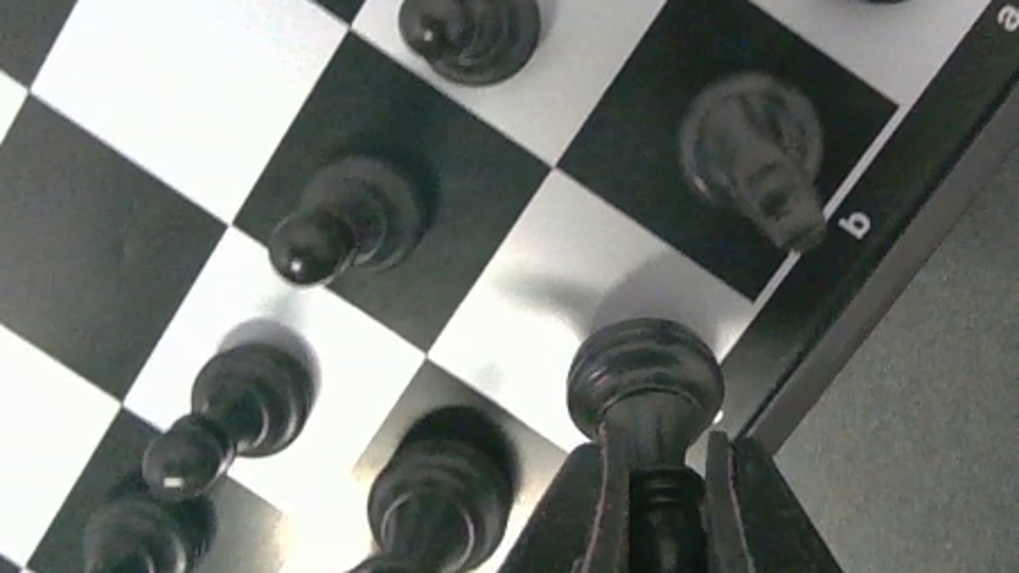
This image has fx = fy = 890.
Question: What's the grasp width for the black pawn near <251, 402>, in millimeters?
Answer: roughly 12 mm

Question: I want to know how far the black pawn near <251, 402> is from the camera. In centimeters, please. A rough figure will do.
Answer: roughly 11 cm

